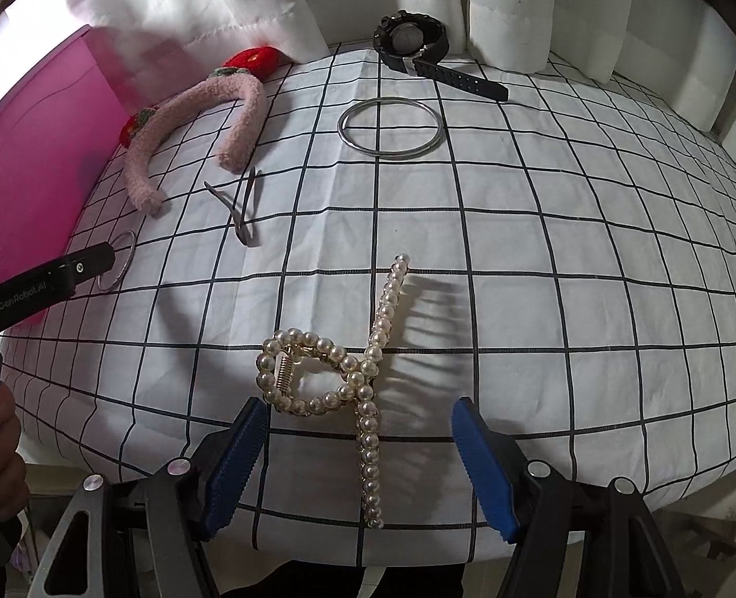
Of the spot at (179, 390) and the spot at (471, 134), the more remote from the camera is the spot at (471, 134).
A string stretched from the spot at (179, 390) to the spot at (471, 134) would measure 23.9 cm.
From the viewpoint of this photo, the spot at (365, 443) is 11.0 cm away.
